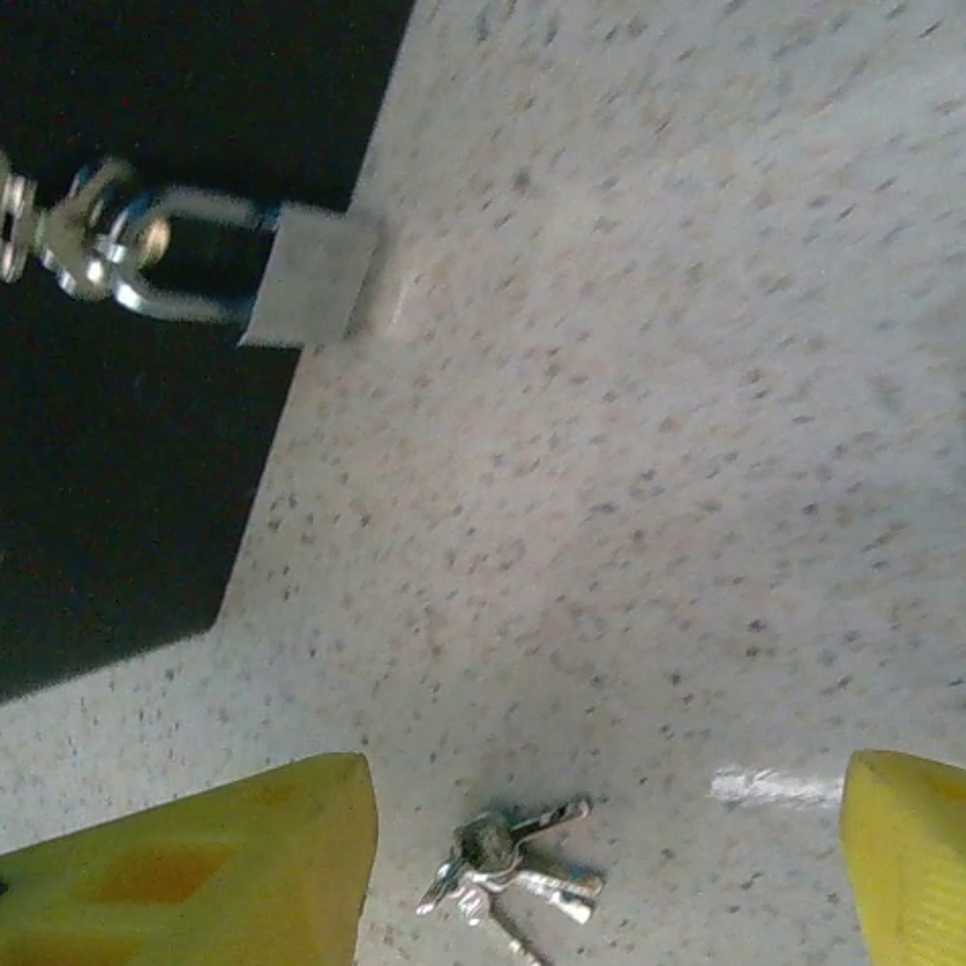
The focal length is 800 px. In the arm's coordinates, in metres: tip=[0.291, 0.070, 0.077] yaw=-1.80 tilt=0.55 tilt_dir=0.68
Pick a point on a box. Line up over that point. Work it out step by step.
Box: at (104, 489)
Spot straight below the gripper: (759, 630)
Gap right in the image ≈ -0.129 m
Gap up in the image ≈ 0.027 m
Image right, in the arm's axes = (cos(yaw), sin(yaw)) = (cos(-1.80), sin(-1.80)) = (-0.227, -0.974)
Image up, in the arm's axes = (-sin(yaw), cos(yaw)) = (0.974, -0.227)
Move = gap right × image right + gap up × image up = -0.129 × (-0.227, -0.974) + 0.027 × (0.974, -0.227) = (0.056, 0.120) m
Goal = tip + move = (0.291, 0.070) + (0.056, 0.120) = (0.347, 0.190) m
Length of the move = √(0.056² + 0.120²) = 0.132 m
Lined up before moving (within 0.02 m)? 0.132 ≥ 0.02, so no
